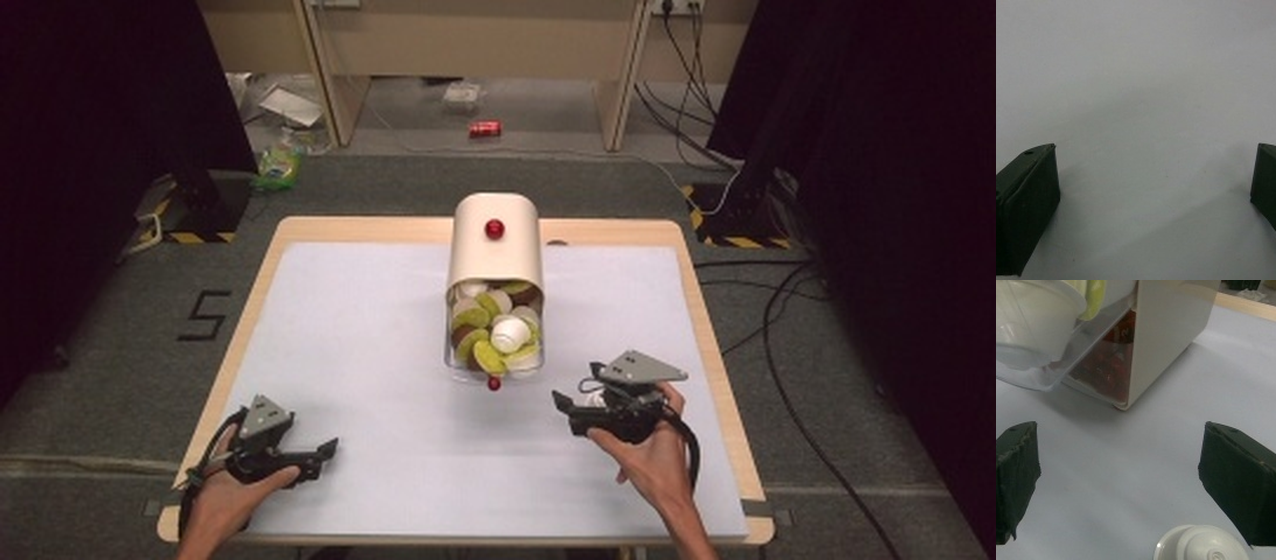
How far does the camera sit from the small white capsule near (x=1201, y=544), in cm? Approximately 14 centimeters
How far does the camera sit from the surface at (x=1102, y=453), in cm? Approximately 20 centimeters
How far does the camera sit from the surface at (x=1046, y=395), in cm? Approximately 24 centimeters
How far does the camera sit from the surface at (x=1052, y=352), in cm? Approximately 11 centimeters
